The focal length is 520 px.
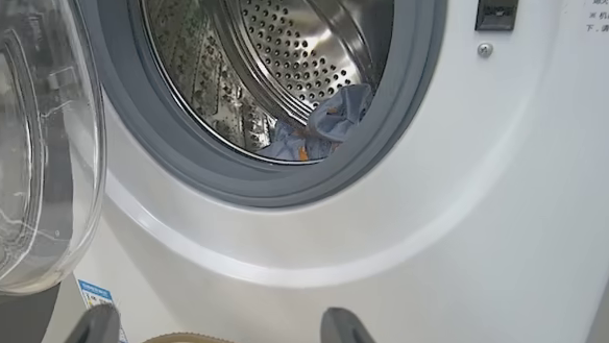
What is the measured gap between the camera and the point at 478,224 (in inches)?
14.98

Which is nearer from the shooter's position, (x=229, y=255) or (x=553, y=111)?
(x=553, y=111)

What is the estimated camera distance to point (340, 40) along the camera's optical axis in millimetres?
717

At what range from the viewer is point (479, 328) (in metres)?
0.412

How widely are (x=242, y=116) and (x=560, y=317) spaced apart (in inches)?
17.48

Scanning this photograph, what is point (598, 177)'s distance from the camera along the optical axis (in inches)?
13.33

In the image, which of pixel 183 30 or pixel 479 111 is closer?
pixel 479 111

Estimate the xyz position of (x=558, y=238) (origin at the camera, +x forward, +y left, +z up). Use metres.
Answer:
(0.362, -0.162, -0.045)

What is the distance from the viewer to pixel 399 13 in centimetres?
36.0

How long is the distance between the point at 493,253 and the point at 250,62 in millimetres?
480

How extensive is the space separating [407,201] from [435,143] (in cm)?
5.2

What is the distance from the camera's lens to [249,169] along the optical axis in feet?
1.670

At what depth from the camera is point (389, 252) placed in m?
0.433

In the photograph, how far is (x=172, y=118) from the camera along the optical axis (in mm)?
527

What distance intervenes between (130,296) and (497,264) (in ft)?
1.383

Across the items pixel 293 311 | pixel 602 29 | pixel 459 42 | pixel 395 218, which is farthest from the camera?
pixel 293 311

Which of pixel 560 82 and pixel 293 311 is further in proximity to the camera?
pixel 293 311

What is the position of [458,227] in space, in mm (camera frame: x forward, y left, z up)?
(387, -108, -41)

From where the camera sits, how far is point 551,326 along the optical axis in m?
0.387

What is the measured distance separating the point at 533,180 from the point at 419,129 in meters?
0.081

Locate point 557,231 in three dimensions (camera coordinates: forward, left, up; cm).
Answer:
(36.1, -16.1, -4.1)

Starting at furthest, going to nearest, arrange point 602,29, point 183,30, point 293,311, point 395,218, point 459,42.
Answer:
point 183,30 > point 293,311 > point 395,218 > point 459,42 > point 602,29

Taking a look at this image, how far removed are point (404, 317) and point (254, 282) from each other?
0.144 meters
